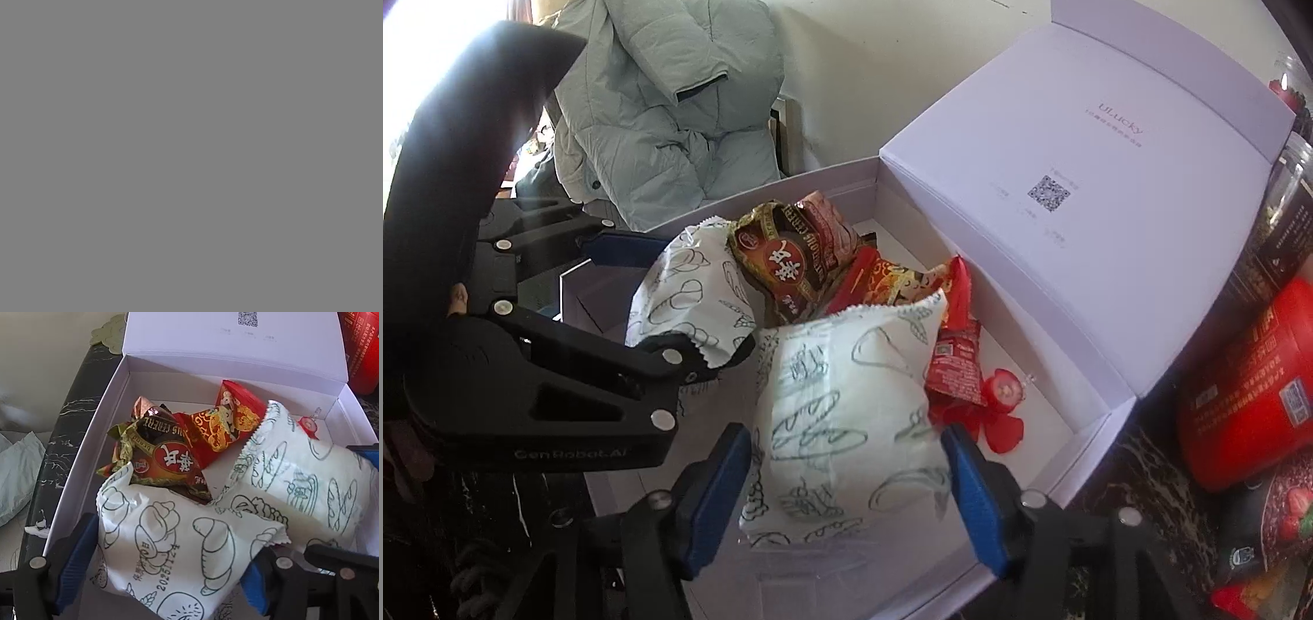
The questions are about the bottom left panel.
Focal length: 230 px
Range to point <216, 548> in inches? Number only.
3.4
In this picture, how far from the camera is the open lilac cardboard box @ <79, 476> in inches? Number only.
4.9
Which is further into the scene, point <142, 532> or point <270, 455>?
point <270, 455>
Which is nearer to the camera, would you say: point <340, 449> or point <238, 365>?
point <340, 449>
camera to point <156, 390> distance pls
Answer in inches. Number only.
8.6
From the camera, how far is point <321, 476> in inches? Number only.
4.3
Point <270, 455> to the open lilac cardboard box @ <79, 476>, how far in inches? Number only.
4.4
